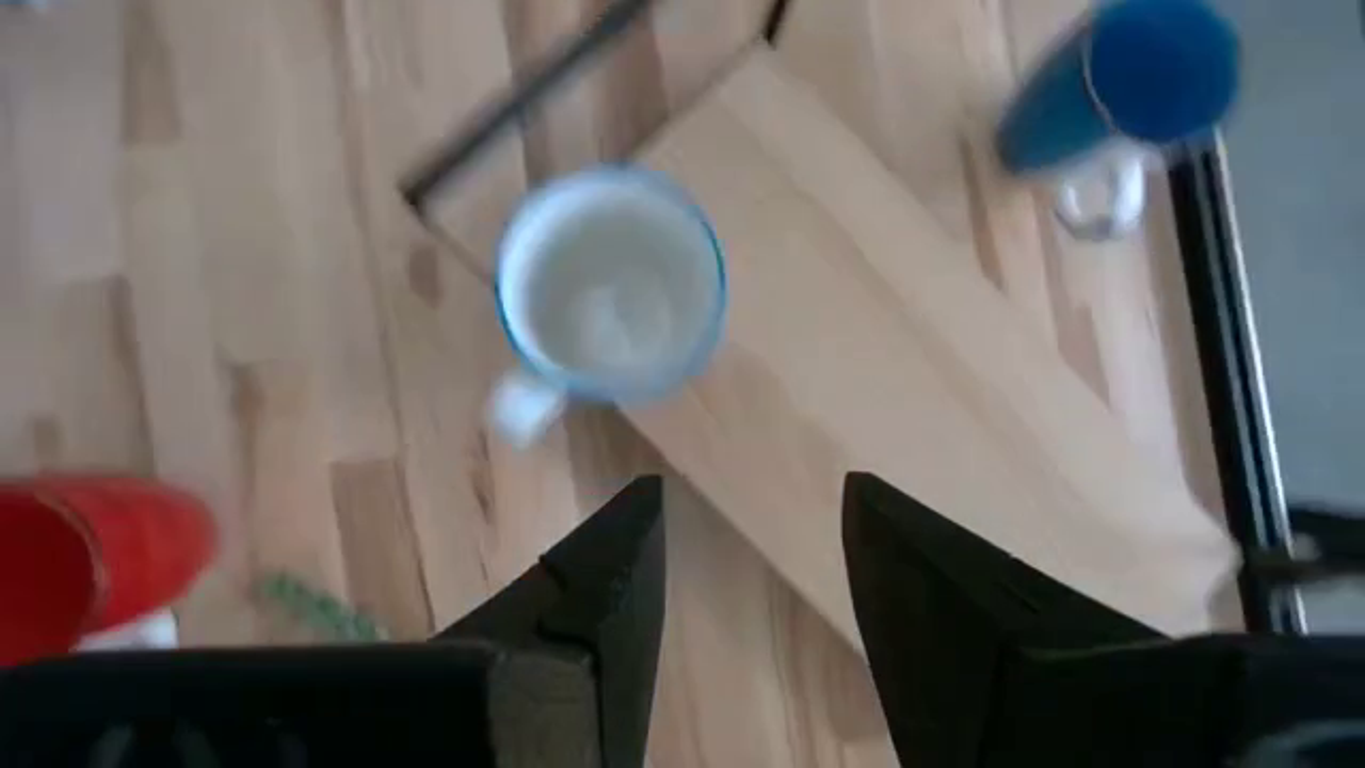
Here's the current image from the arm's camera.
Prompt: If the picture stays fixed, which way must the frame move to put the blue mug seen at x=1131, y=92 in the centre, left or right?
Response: right

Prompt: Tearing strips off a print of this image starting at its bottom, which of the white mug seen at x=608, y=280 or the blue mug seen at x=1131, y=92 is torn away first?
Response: the white mug

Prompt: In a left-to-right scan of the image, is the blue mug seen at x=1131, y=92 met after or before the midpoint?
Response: after

